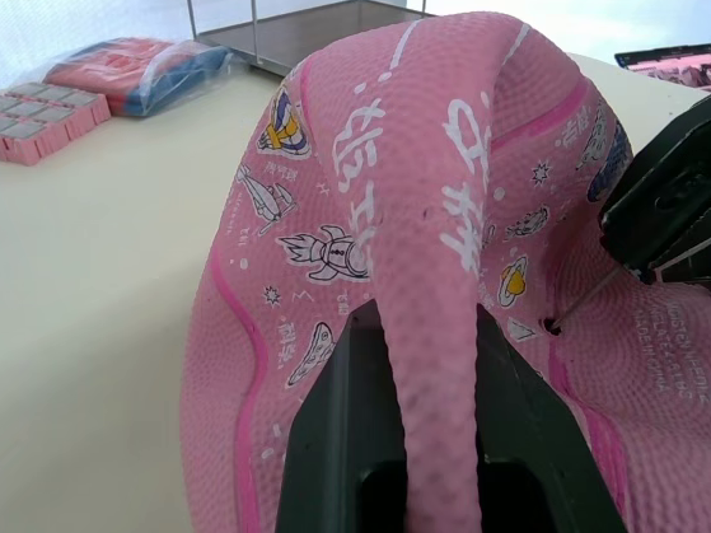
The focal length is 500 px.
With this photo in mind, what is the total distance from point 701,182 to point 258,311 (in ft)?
0.361

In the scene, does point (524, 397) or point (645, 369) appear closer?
point (524, 397)

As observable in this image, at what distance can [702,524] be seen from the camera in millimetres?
82

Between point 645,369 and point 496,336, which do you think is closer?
point 496,336

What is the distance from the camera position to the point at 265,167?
0.132 meters

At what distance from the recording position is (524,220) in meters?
0.128

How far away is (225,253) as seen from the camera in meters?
0.143

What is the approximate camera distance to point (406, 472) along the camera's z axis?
0.185 ft

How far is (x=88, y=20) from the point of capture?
0.483 m

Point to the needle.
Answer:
[581, 299]

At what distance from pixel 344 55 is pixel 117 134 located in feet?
1.150

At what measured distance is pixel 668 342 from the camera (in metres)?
0.127

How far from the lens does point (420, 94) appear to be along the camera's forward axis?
7.4cm

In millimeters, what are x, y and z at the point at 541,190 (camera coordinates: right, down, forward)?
(46, -19, 122)

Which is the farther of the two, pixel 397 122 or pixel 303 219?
pixel 303 219

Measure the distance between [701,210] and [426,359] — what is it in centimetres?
8.6

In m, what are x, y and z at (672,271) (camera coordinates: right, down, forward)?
(0.072, 0.001, 0.112)

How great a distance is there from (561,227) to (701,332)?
43 millimetres
